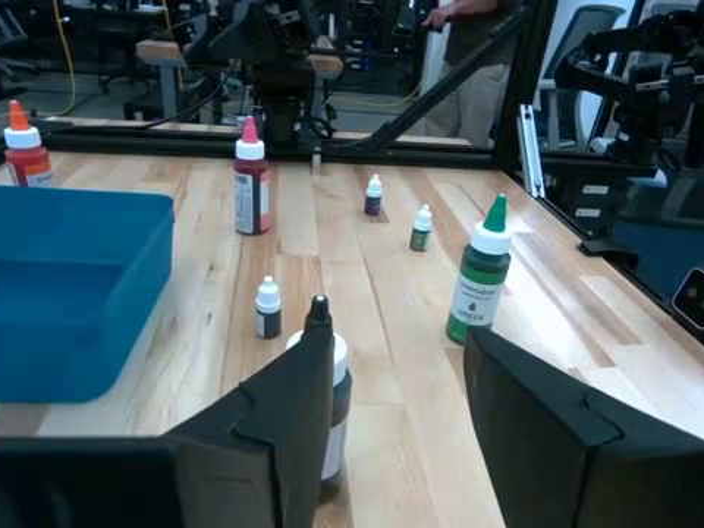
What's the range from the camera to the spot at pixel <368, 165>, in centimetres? 75.3 centimetres
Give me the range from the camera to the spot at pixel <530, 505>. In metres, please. 0.073 metres
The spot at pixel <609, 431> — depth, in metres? 0.059 metres
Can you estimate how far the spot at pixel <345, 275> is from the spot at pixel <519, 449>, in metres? 0.383 metres
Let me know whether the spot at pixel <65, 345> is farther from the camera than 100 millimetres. yes
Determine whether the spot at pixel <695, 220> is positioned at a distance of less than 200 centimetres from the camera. yes
